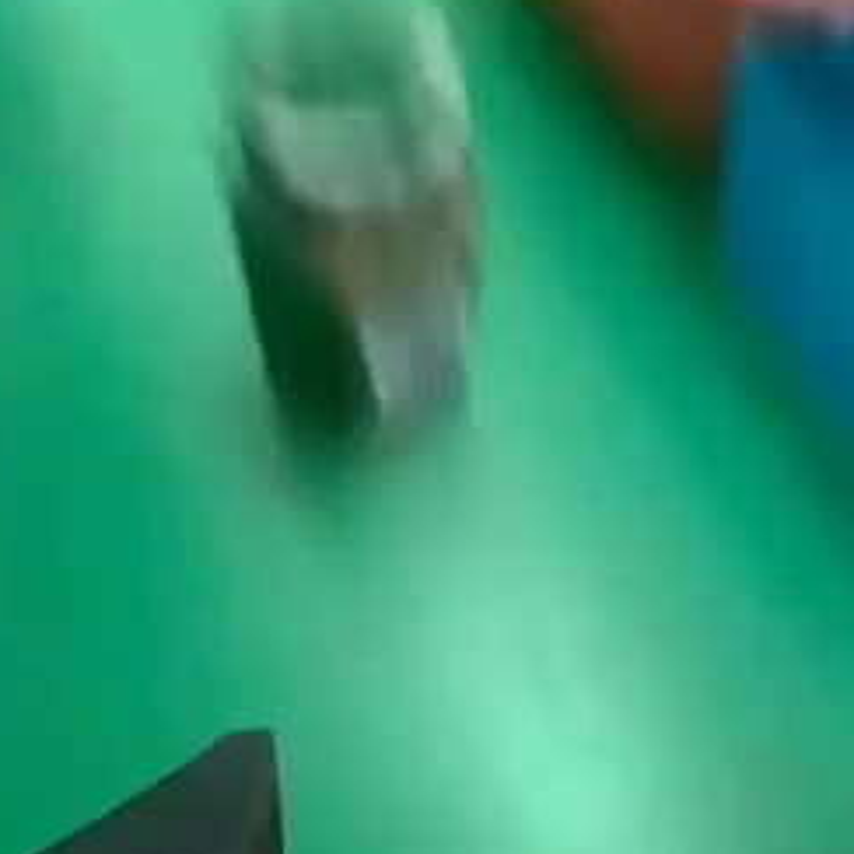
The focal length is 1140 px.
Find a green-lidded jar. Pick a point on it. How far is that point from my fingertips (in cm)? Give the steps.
Where the fingertips would meet: pixel (592, 778), depth ≈ 10.9 cm
Green-lidded jar: pixel (351, 124), depth ≈ 20.6 cm
Ahead = object depth - fingertip depth = 20.6 - 10.9 = 9.7 cm
Right of the fingertips ≈ -3.4 cm
Down from the fingertips ≈ -10.3 cm
Distance = √(ahead² + right² + down²) = √(9.7² + (-3.4)² + (-10.3)²) = 14.6 cm
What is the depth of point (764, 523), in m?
0.302
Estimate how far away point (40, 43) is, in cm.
34.4
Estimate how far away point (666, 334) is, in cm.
32.1
